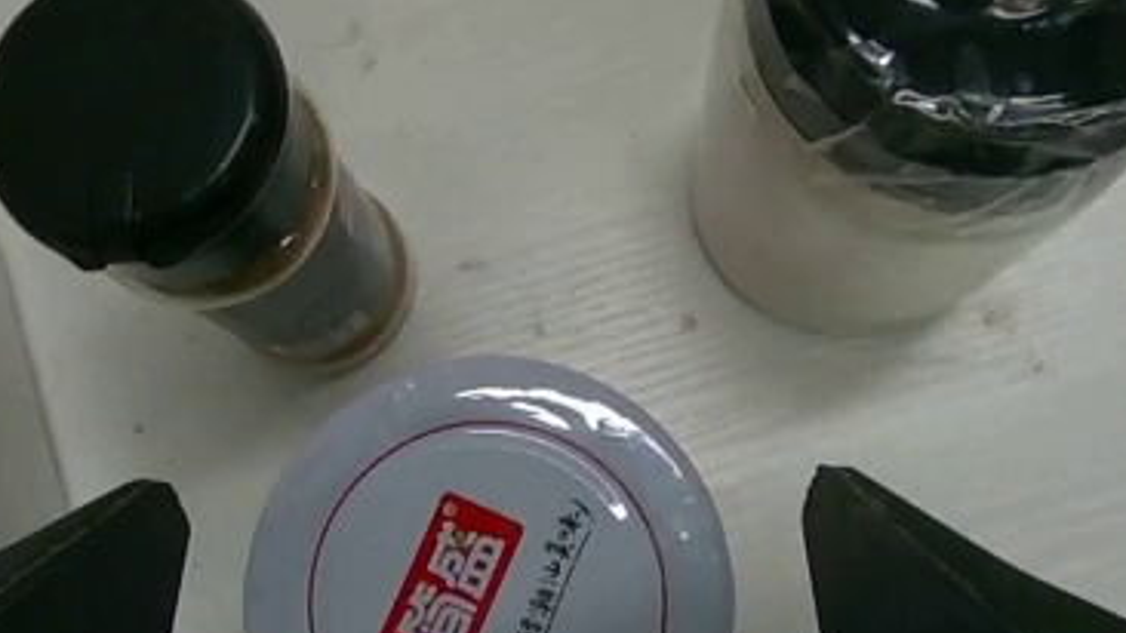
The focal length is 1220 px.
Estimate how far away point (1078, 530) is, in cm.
23.5
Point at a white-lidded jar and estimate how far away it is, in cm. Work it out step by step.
Location: (487, 573)
Edges: (247, 605), (733, 605)
Size in pixels = 733 - 247 = 486 px
Physical size: about 6.0 cm
Depth = focal length * physical size / size in pixels = 1220 * 6.0 / 486 = 15.1 cm
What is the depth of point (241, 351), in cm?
25.4
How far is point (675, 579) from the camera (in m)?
0.15
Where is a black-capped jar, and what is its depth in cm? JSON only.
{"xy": [152, 142], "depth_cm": 15.1}
